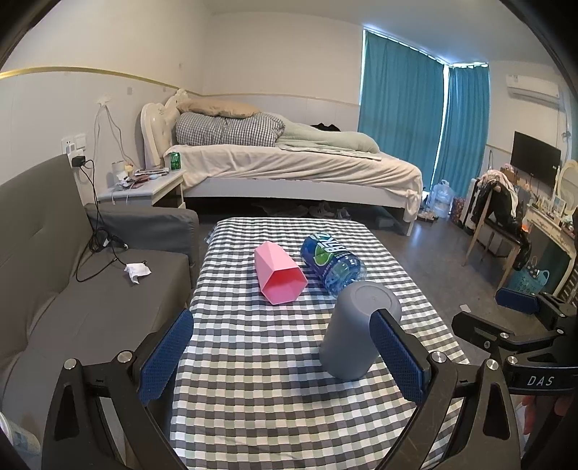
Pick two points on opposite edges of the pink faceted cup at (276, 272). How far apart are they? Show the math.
True span ~ 5.9 cm
Opposite edges: (259, 284), (294, 261)
Span in the image = sqrt((294 - 259)**2 + (284 - 261)**2) = 42 px
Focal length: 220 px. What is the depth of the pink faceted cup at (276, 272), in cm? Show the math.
Depth = focal length * true span / span in the image = 220 * 5.9 / 42 = 30.9 cm
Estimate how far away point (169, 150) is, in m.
1.34
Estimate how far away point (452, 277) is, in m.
1.24
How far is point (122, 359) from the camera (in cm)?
6.0
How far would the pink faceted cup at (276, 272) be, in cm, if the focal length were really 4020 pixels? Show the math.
Depth = focal length * true span / span in the image = 4020 * 5.9 / 42 = 564.7 cm
